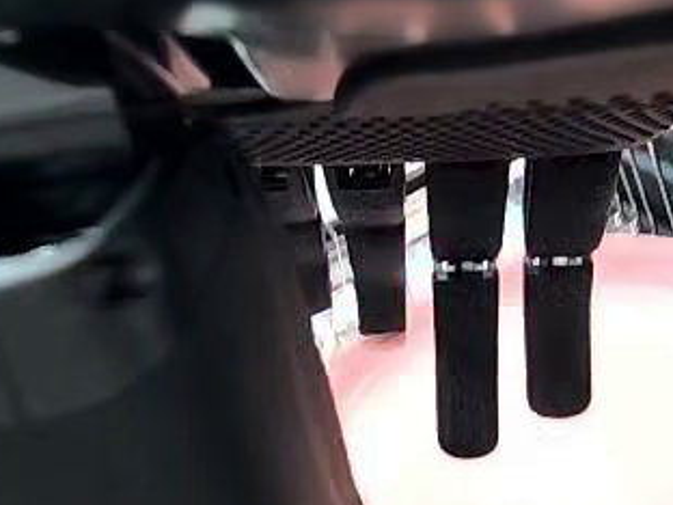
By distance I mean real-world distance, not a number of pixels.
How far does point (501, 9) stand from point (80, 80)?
32 millimetres

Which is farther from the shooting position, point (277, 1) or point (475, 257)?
point (475, 257)

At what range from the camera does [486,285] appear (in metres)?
0.143

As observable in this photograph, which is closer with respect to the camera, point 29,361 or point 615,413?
point 29,361

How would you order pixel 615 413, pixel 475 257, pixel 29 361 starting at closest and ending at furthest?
1. pixel 29 361
2. pixel 475 257
3. pixel 615 413

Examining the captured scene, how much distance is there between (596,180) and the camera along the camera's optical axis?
12.0 centimetres

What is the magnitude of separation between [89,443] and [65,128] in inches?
0.94

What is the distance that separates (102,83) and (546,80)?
0.121 feet

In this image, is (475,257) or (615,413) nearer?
(475,257)

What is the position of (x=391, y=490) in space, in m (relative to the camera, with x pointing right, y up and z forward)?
(0.020, -0.087, 0.229)

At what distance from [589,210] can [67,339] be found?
10.4 centimetres

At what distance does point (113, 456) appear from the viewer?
1.99 inches

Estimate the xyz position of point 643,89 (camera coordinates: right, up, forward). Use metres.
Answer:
(0.030, 0.016, 0.063)

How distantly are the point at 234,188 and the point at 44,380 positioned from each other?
0.97 inches

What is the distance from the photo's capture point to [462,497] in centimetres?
22.3

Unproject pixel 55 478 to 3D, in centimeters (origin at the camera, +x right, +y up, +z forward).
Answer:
(-2.1, -1.7, 5.1)

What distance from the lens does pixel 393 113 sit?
0.069 m

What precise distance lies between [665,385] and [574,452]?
4.1cm

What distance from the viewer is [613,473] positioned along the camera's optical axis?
0.211 metres

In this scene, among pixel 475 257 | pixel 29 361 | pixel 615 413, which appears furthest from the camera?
pixel 615 413

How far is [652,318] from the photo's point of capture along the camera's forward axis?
0.780 ft

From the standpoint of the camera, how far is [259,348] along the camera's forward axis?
0.197 ft

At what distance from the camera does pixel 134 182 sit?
0.178 ft
